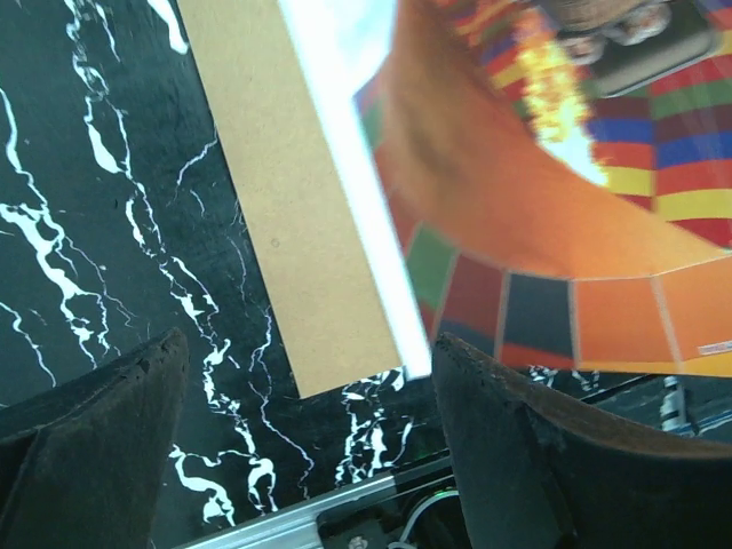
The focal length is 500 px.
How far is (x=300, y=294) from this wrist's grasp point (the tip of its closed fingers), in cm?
16.1

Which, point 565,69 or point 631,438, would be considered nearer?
point 631,438

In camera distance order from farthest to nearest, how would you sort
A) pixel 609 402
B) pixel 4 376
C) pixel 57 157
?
pixel 609 402 > pixel 4 376 > pixel 57 157

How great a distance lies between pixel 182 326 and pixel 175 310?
1.2cm

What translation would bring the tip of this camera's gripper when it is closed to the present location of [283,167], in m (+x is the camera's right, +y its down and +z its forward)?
(-0.030, -0.080, 0.129)

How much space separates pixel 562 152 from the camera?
1.031ft

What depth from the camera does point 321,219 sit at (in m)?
0.294

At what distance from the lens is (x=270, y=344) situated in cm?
31.8

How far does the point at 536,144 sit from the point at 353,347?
0.170 metres

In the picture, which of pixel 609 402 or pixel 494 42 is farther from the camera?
pixel 609 402

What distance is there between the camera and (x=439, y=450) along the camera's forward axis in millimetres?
390

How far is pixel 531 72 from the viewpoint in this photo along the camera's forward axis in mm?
295

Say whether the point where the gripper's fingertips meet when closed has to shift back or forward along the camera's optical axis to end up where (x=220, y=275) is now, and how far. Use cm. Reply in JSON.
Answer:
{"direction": "forward", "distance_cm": 14.4}

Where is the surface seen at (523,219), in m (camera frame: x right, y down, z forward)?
(0.098, -0.035, 0.324)

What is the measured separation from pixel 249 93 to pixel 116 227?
105mm

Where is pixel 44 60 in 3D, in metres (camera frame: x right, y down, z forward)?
(-0.159, -0.106, 0.229)

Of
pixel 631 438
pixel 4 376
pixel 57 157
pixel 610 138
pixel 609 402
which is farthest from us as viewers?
pixel 609 402

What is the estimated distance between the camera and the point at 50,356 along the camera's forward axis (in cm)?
28.0

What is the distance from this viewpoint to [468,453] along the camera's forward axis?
119 millimetres

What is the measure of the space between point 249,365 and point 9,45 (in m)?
0.219

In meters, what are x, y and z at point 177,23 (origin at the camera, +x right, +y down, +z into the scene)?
(-0.095, -0.127, 0.240)

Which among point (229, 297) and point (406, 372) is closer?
point (229, 297)

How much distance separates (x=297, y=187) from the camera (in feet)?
0.930

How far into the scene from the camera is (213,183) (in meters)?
0.273

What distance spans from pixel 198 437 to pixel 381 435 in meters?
0.133

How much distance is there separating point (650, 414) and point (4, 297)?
49.3cm

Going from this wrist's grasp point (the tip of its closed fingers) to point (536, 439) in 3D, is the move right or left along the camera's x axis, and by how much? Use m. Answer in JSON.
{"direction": "right", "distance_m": 0.045}
